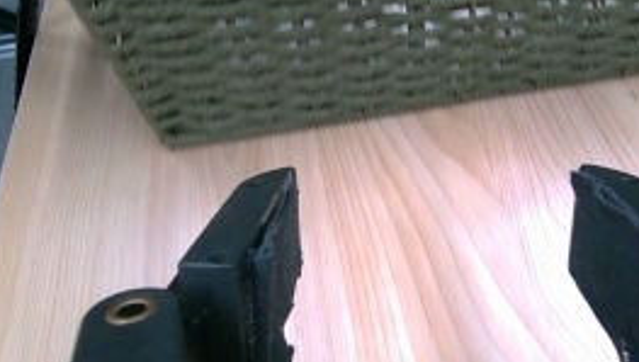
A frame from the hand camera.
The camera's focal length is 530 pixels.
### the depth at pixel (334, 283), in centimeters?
24.4

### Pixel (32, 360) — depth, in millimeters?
247

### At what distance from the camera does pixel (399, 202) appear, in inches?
10.3

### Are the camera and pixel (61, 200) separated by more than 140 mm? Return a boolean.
True

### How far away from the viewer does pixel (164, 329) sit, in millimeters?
67

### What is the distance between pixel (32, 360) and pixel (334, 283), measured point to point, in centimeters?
13.4

